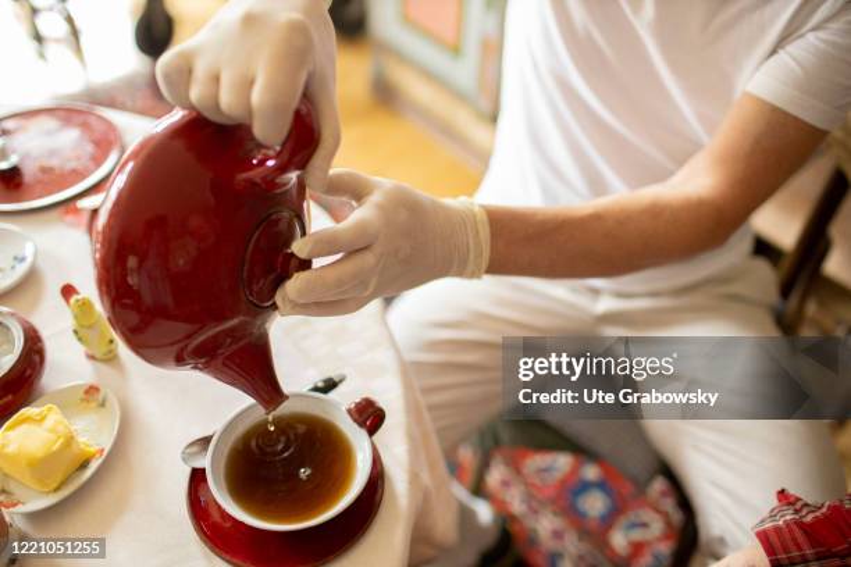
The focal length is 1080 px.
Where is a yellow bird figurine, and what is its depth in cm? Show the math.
Location: (89, 325)
Endpoints: (66, 284), (110, 359)
Size in pixels = √((110 - 66)² + (359 - 284)²) = 87 px
True size ≈ 6.2 cm
Distance from the camera = focal length · true size / size in pixels = 1080 · 6.2 / 87 = 77.0 cm
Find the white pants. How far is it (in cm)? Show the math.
Location: (576, 309)
Endpoints: (396, 300), (839, 463)
Size in pixels = √((839 - 396)² + (463 - 300)²) = 472 px
True size ≈ 44.5 cm
Distance from the camera = focal length · true size / size in pixels = 1080 · 44.5 / 472 = 101.8 cm
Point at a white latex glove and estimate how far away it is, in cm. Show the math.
Location: (384, 248)
Endpoints: (278, 289), (484, 214)
Size in pixels = √((484 - 278)² + (289 - 214)²) = 219 px
True size ≈ 16.3 cm
Distance from the camera = focal length · true size / size in pixels = 1080 · 16.3 / 219 = 80.4 cm
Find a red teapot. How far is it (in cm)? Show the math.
Location: (205, 246)
Endpoints: (191, 368), (219, 124)
Size in pixels = √((219 - 191)² + (368 - 124)²) = 246 px
True size ≈ 14.8 cm
Distance from the camera = focal length · true size / size in pixels = 1080 · 14.8 / 246 = 65.0 cm
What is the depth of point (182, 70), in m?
0.681
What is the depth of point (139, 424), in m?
0.753
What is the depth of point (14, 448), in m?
0.698
